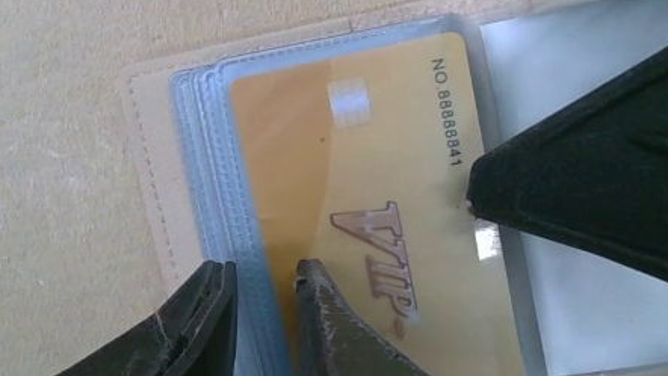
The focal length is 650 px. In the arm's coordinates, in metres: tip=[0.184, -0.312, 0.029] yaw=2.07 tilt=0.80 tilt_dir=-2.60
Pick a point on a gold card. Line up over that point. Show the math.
Gold card: at (357, 123)
Going straight down, the gripper lands at: (267, 269)
Gap right in the picture: about 0.021 m
Gap up in the picture: about 0.035 m
Picture right, in the arm's axes = (cos(yaw), sin(yaw)) = (cos(2.07), sin(2.07)) = (-0.479, 0.878)
Picture up, in the arm's axes = (-sin(yaw), cos(yaw)) = (-0.878, -0.479)
Move = gap right * picture right + gap up * picture up = 0.021 * (-0.479, 0.878) + 0.035 * (-0.878, -0.479) = (-0.041, 0.002) m
Target = tip + move = (0.184, -0.312) + (-0.041, 0.002) = (0.143, -0.310) m
Distance to move = sqrt((-0.041)^2 + 0.002^2) = 0.041 m
Lined up before moving (within 0.02 m)? 0.041 >= 0.02, so no
